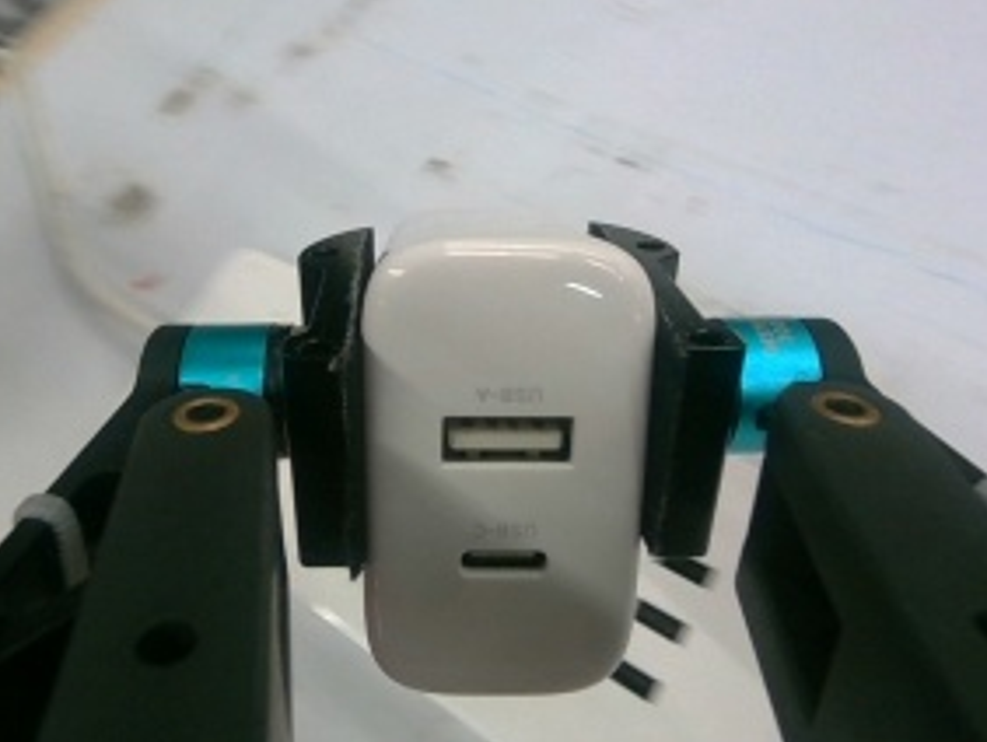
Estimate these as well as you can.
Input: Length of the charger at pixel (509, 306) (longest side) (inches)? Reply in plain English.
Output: The longest measurement of the charger at pixel (509, 306) is around 2.3 in.
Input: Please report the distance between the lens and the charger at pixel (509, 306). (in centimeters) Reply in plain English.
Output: The charger at pixel (509, 306) sits 8.4 cm from the camera.
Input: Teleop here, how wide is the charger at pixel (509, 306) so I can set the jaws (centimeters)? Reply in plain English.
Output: To grasp the charger at pixel (509, 306), the gripper must open about 3.2 cm.
